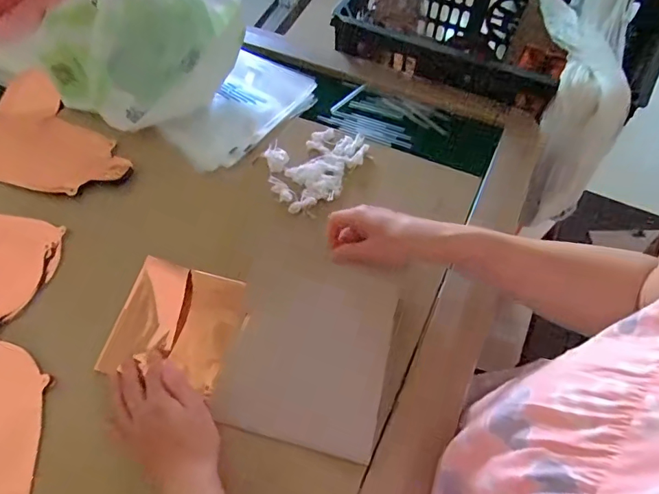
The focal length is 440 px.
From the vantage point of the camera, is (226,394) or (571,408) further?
(226,394)

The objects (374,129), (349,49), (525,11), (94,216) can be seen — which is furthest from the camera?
(525,11)

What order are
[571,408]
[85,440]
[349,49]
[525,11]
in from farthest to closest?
[525,11]
[349,49]
[85,440]
[571,408]

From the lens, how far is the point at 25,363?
44.6 cm

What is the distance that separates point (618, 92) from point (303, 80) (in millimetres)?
414

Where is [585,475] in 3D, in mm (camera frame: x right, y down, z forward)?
(143, 129, 259)

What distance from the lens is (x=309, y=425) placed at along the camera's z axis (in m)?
0.448

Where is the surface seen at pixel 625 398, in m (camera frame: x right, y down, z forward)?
(0.167, 0.086, 0.263)

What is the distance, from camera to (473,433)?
36.2 cm

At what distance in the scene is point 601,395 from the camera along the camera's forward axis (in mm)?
276

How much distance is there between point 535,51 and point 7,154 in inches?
33.57

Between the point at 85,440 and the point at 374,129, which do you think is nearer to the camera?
the point at 85,440

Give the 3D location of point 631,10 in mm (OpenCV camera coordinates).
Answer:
(492, -388, 761)

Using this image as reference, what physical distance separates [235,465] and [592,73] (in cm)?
64.3

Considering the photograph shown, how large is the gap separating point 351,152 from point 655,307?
38.3 cm

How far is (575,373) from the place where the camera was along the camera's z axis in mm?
305

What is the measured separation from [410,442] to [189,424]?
0.219 meters

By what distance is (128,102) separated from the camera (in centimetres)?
60.1

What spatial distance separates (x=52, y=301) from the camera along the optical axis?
1.596 feet

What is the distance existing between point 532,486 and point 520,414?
0.046 m

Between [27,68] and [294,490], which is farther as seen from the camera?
[27,68]

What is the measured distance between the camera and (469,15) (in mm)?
879

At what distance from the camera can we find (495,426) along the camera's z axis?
0.342 metres
